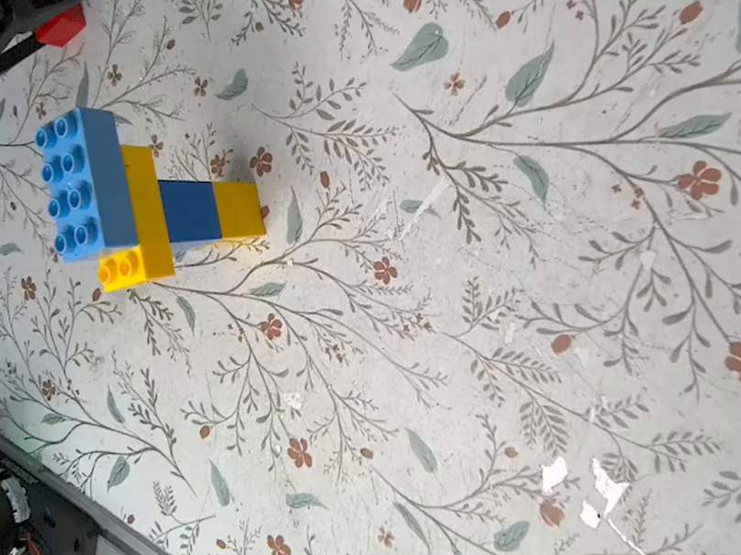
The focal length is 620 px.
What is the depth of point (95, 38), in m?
0.45
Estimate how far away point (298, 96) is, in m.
0.37
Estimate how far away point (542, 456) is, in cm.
31.1
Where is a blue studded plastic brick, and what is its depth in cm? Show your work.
Position in the image: (79, 139)
Edge pixels: (72, 110), (97, 255)
Size in pixels = √((97 − 72)² + (255 − 110)²) = 147 px
Physical size ≈ 6.4 cm
Depth = focal length × physical size / size in pixels = 620 × 6.4 / 147 = 27.0 cm
